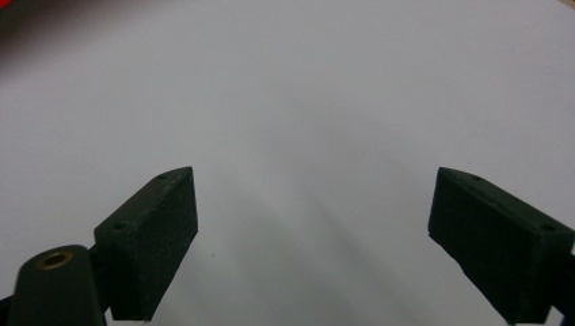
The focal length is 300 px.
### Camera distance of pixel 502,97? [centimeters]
Around 20.5cm.

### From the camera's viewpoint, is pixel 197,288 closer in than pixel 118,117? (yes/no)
Yes.

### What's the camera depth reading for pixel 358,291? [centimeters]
Around 12.3cm.

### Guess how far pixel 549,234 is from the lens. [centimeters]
Around 6.1cm.

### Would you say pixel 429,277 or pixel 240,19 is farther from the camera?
Pixel 240,19.

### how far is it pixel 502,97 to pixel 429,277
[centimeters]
Around 15.0cm.

